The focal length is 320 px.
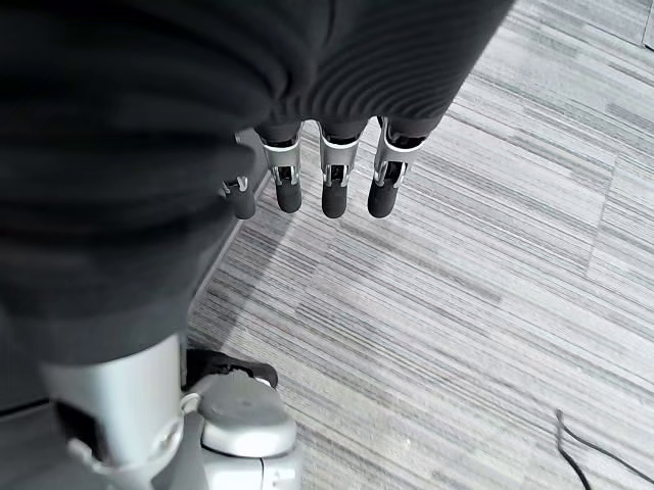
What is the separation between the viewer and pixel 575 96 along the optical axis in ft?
2.269

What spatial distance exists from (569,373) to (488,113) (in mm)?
526

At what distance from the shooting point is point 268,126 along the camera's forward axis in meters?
0.101

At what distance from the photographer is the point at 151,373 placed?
0.068 meters

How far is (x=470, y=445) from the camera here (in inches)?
21.20

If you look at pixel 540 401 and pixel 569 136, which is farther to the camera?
pixel 569 136

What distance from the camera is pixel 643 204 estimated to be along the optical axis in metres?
0.643

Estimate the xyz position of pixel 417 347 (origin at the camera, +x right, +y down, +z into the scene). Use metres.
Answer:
(0.190, 0.154, 0.570)

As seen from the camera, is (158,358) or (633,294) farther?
(633,294)

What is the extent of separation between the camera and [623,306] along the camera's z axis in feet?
1.954

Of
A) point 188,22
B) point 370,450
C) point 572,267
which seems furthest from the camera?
point 572,267

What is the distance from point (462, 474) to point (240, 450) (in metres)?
0.442

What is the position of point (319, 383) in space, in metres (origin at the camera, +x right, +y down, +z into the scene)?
(0.016, 0.212, 0.556)

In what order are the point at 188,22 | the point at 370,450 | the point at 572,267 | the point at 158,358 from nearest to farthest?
the point at 188,22 < the point at 158,358 < the point at 370,450 < the point at 572,267

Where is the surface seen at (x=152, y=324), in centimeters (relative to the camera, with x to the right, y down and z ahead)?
(-3.0, 1.2, 6.2)

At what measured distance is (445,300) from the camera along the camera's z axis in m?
0.590

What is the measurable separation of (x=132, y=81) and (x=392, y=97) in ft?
0.191

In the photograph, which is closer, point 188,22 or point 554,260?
point 188,22

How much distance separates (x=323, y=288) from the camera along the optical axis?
590 millimetres

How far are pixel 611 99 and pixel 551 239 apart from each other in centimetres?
37.6

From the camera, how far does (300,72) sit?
6.4 cm

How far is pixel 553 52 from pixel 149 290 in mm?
991

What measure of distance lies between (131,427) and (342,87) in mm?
89
